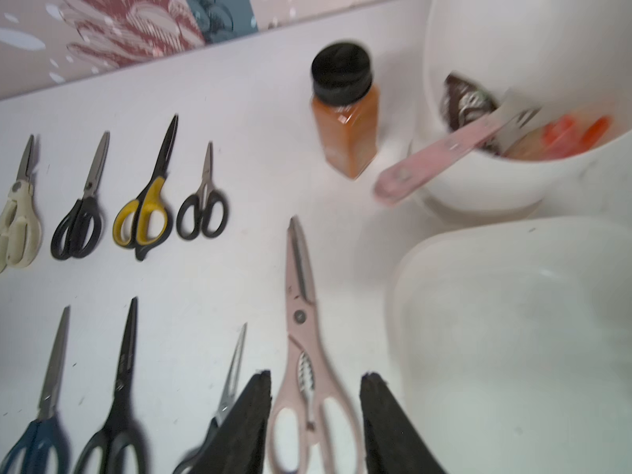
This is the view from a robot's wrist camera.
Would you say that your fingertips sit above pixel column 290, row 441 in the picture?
Yes.
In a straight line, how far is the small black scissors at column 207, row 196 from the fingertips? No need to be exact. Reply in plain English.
The small black scissors at column 207, row 196 sit 25 centimetres from the gripper's fingertips.
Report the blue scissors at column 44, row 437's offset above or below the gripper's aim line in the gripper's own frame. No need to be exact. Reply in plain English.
Viewed through the wrist-mounted camera, the blue scissors at column 44, row 437 are displaced vertically from the gripper's boresight by 17 centimetres down.
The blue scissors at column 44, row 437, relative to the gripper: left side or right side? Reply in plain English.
With the gripper as reference, the blue scissors at column 44, row 437 sit to the left.
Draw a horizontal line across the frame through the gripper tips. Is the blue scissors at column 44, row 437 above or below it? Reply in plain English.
In the frame, the blue scissors at column 44, row 437 is below the gripper tips.
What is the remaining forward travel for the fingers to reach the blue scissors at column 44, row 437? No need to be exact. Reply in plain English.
In the gripper's forward direction, the gap from the tips to the blue scissors at column 44, row 437 measures 7 centimetres.
